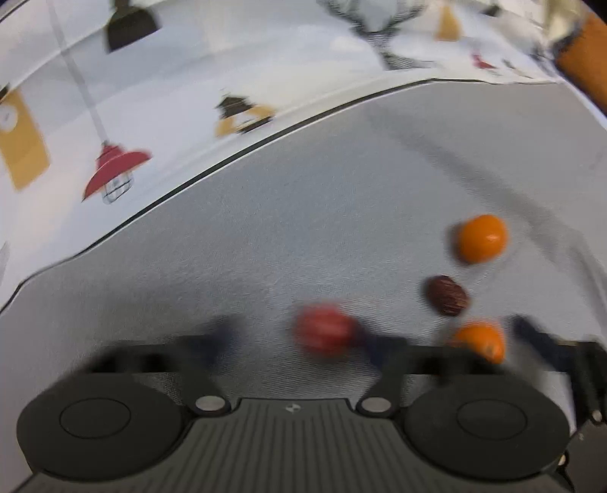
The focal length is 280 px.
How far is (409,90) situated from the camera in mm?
261

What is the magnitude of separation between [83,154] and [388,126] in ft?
1.006

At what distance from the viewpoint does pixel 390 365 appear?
79 mm

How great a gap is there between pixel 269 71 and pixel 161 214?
0.194m

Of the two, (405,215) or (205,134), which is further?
(205,134)

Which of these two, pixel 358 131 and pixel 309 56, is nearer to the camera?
pixel 358 131

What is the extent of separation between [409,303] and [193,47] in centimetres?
30.5

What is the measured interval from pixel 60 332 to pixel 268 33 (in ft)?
1.154

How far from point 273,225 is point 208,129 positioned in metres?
0.128

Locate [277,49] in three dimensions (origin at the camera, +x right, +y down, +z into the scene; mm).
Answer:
(-21, -229, 258)

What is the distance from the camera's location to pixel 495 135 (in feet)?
0.772

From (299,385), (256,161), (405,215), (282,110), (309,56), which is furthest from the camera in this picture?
(309,56)

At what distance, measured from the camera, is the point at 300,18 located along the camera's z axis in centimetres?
24.2

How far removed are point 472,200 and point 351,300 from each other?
139mm

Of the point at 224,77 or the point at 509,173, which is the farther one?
the point at 224,77

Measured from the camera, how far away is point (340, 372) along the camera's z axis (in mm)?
150

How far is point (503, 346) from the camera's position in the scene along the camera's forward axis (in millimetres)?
133

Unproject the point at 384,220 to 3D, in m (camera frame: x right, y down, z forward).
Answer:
(0.063, -0.023, 0.194)

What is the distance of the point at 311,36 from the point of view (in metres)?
0.263

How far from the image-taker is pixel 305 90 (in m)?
0.259

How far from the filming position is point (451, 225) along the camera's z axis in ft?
0.626

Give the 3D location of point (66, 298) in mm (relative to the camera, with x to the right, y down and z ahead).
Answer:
(-183, 37, 168)

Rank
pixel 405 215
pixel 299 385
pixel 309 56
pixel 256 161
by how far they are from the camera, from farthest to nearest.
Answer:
pixel 309 56, pixel 256 161, pixel 405 215, pixel 299 385
